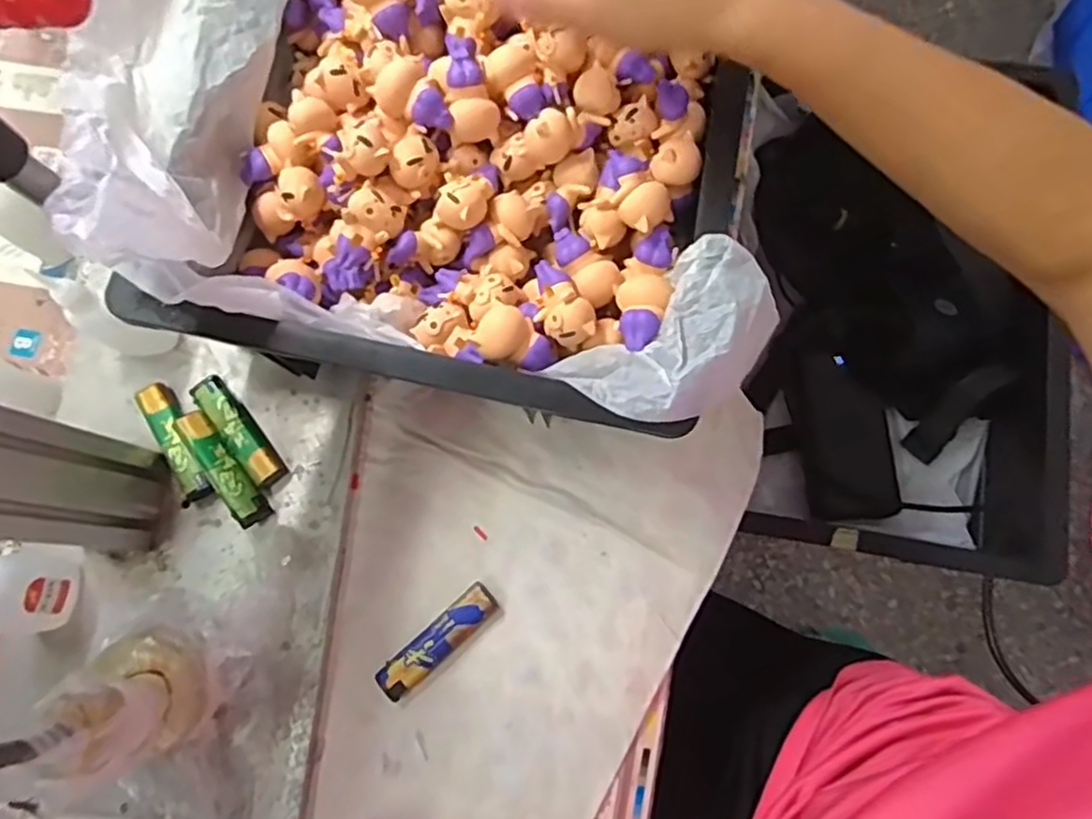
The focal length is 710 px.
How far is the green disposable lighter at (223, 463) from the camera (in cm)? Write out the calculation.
Opposite edges: (182, 414), (260, 521)
Real size ~ 8.2 cm
Size in the image = sqrt((260 - 182)**2 + (521 - 414)**2) = 132 px
Depth = focal length * real size / size in the image = 710 * 8.2 / 132 = 44.1 cm
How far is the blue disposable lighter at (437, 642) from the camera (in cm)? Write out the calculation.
Opposite edges: (382, 691), (490, 593)
Real size ~ 8.6 cm
Size in the image = sqrt((490 - 382)**2 + (691 - 593)**2) = 146 px
Depth = focal length * real size / size in the image = 710 * 8.6 / 146 = 41.8 cm
